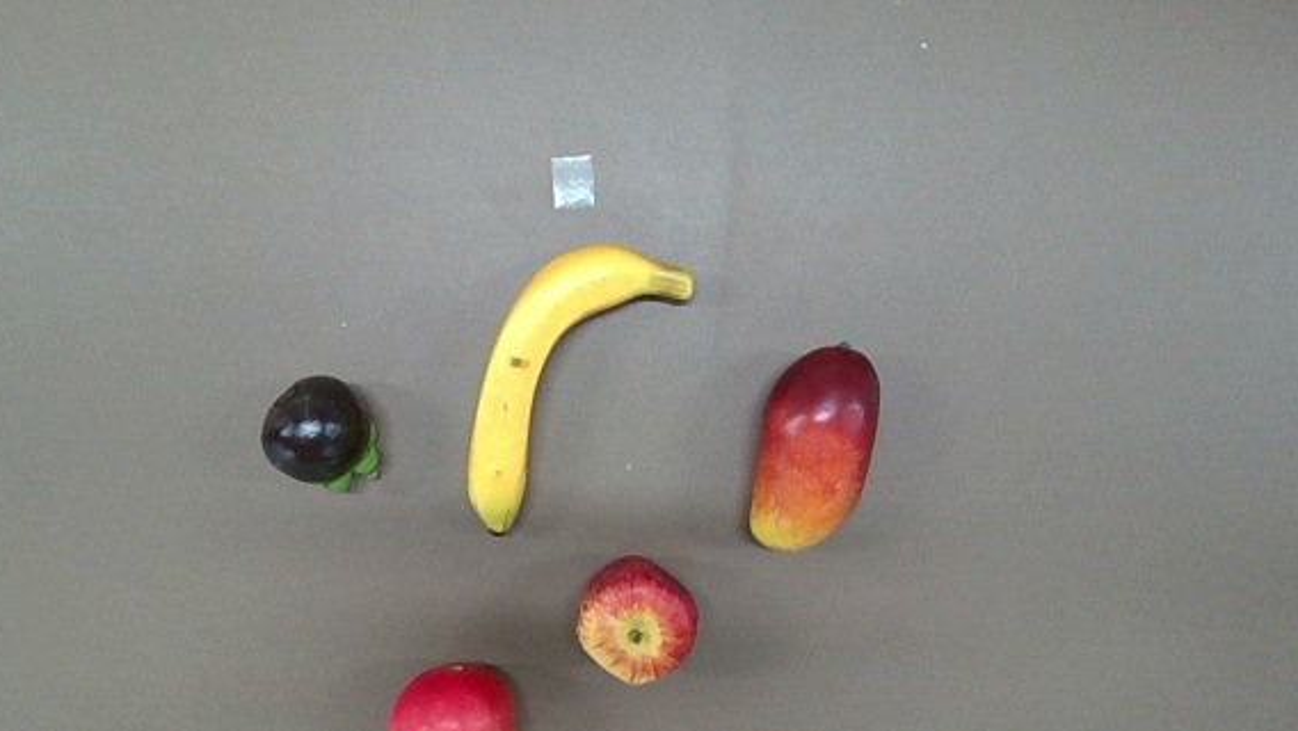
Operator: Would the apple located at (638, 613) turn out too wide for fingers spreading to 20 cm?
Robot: No.
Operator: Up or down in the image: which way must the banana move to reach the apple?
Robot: Down.
